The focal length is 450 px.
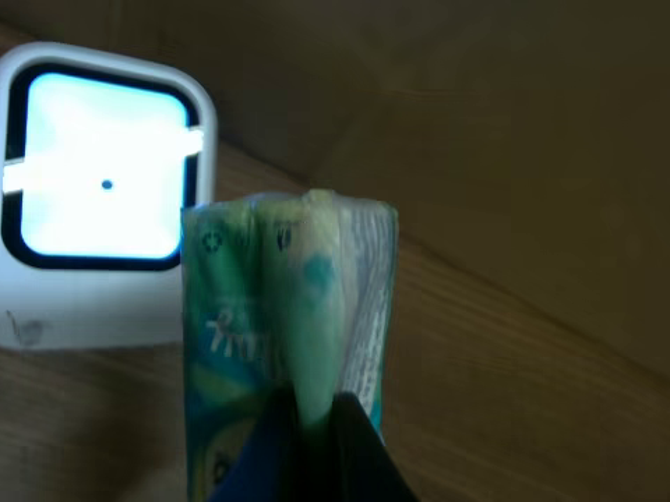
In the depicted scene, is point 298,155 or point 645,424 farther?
point 645,424

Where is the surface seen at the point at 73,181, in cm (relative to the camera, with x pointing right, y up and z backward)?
(-10.7, 2.8, -18.3)

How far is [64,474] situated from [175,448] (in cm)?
5.0

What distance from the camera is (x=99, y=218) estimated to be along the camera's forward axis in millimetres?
187

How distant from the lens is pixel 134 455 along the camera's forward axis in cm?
22.4

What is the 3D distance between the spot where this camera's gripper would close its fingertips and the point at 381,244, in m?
0.039

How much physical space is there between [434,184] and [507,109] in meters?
0.072

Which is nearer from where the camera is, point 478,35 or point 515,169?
point 478,35

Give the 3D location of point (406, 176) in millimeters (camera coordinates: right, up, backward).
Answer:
(46, 48, -292)

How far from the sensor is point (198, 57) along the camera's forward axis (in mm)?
255

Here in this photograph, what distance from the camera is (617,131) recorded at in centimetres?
22.4

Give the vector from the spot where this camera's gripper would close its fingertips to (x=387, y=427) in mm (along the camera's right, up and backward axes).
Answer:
(35, -79, -196)

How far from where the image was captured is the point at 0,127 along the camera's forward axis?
172 mm

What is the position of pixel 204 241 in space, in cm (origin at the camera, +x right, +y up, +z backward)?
(-2.7, 0.2, -9.4)

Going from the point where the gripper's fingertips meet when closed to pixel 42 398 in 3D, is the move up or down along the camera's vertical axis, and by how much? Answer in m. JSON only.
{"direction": "down", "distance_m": 0.037}

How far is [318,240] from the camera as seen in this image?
0.284 ft

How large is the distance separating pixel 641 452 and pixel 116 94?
1.537 feet

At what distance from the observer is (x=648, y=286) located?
0.321m

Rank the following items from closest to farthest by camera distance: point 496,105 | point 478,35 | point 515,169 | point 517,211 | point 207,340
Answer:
point 207,340
point 478,35
point 496,105
point 515,169
point 517,211

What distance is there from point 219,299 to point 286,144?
0.217 meters

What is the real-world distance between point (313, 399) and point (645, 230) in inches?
10.82

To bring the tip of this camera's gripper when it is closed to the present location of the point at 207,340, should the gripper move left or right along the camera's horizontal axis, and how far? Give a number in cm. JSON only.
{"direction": "left", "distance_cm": 2.6}

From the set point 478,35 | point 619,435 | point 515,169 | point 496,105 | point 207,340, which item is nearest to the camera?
point 207,340

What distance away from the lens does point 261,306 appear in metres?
0.093

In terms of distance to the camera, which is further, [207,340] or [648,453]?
[648,453]

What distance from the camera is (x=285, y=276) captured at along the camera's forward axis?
0.289 ft

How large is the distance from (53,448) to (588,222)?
32.0 centimetres
